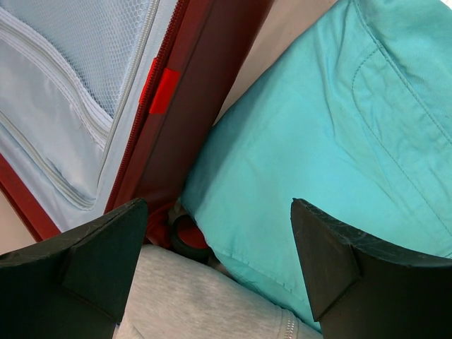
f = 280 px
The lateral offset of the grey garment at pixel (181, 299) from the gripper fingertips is 3.8 centimeters left.
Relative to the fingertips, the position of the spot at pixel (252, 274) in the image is lower.
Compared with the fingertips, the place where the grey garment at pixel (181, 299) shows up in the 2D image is lower.
